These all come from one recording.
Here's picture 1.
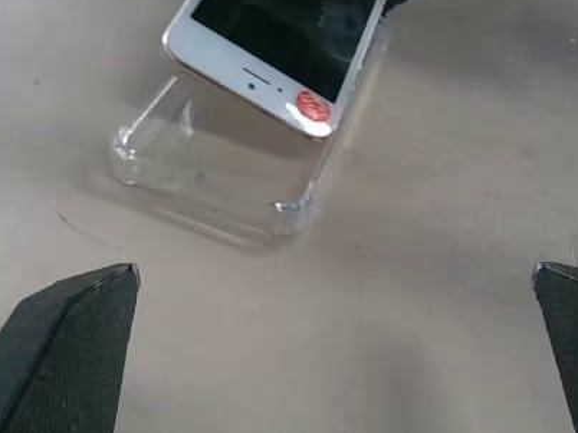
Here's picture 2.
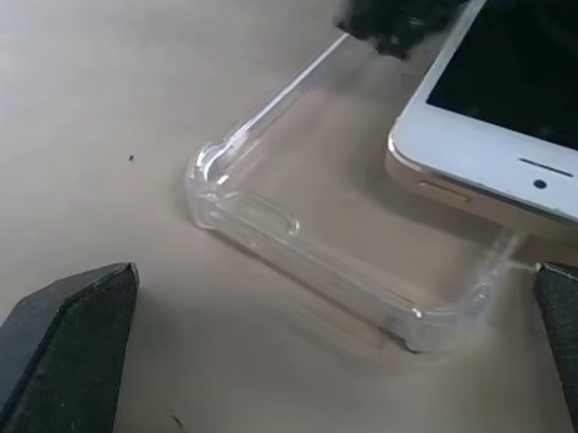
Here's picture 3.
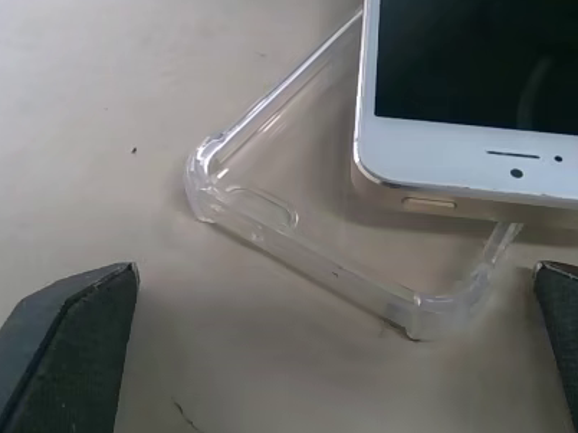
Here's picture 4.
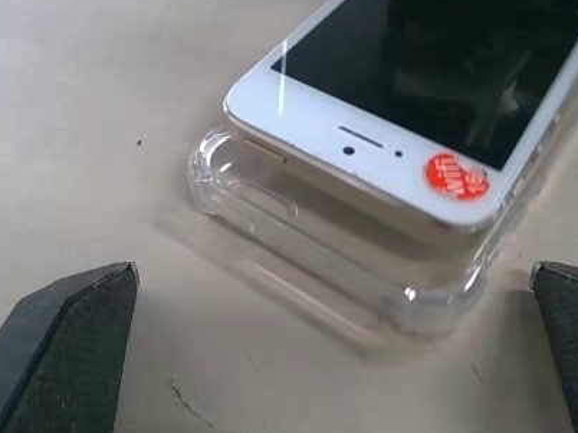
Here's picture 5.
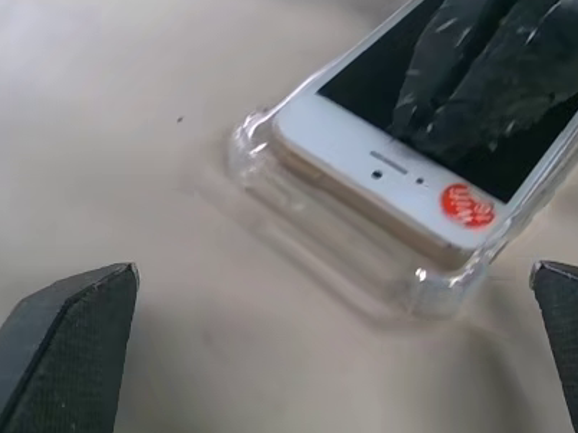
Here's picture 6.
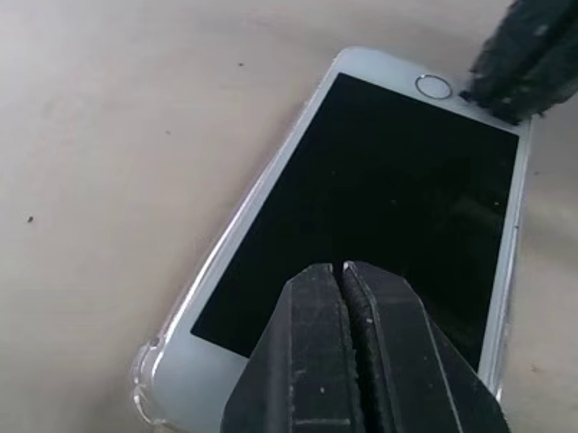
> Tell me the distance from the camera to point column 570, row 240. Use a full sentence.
The estimated depth of point column 570, row 240 from the camera is 0.132 metres.
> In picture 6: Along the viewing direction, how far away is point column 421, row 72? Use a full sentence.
Relative to the camera, point column 421, row 72 sits at a depth of 0.156 metres.
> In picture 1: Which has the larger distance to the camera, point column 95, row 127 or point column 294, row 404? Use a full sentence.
Ranking point column 95, row 127 and point column 294, row 404 by depth, the farther comes out as point column 95, row 127.
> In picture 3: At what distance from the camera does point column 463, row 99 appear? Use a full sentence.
The z-distance from the camera to point column 463, row 99 is 0.111 metres.
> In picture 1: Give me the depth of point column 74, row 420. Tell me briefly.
The depth at point column 74, row 420 is 0.069 metres.
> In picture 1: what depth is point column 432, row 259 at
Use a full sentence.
From the lens, point column 432, row 259 is about 0.154 metres away.
